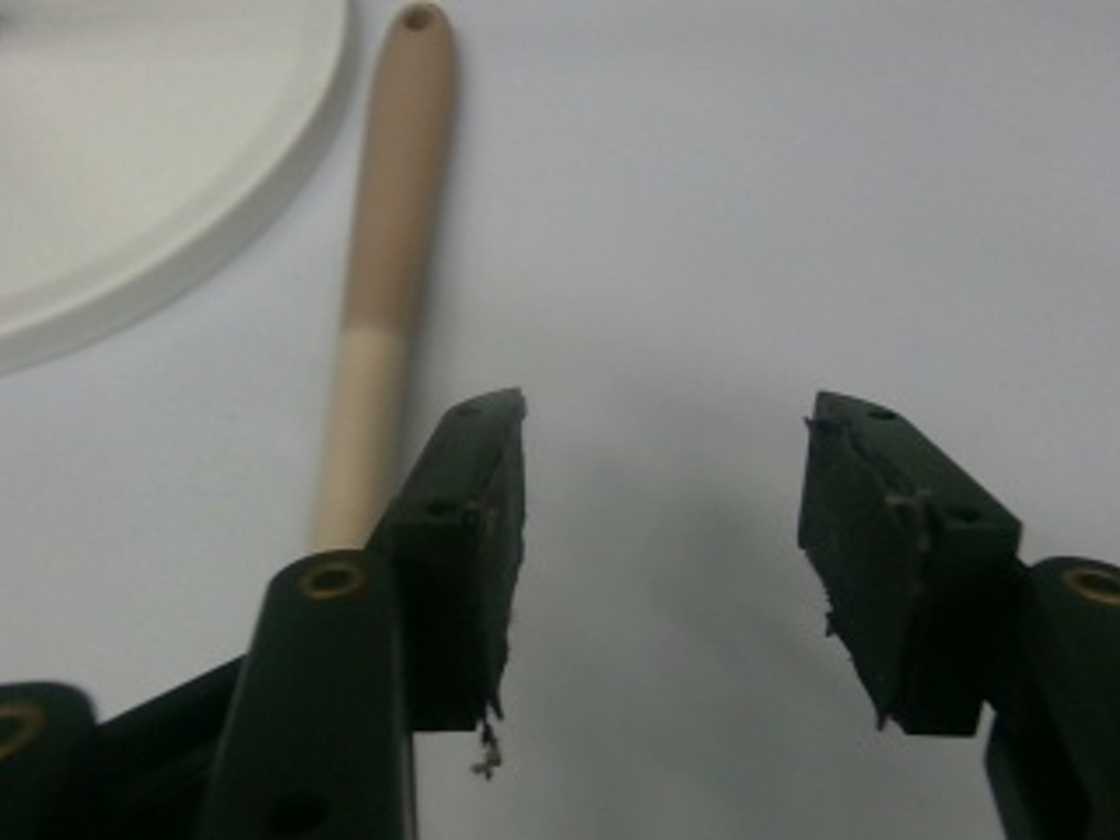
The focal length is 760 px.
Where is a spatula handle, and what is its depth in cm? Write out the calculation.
Location: (383, 278)
Opposite edges: (348, 271), (424, 282)
Size in pixels = sqrt((424 - 348)^2 + (282 - 271)^2) = 77 px
Actual size: about 1.7 cm
Depth = focal length * actual size / size in pixels = 760 * 1.7 / 77 = 16.8 cm
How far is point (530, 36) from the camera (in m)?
0.228
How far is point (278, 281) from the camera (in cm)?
19.0
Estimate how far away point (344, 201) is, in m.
0.201
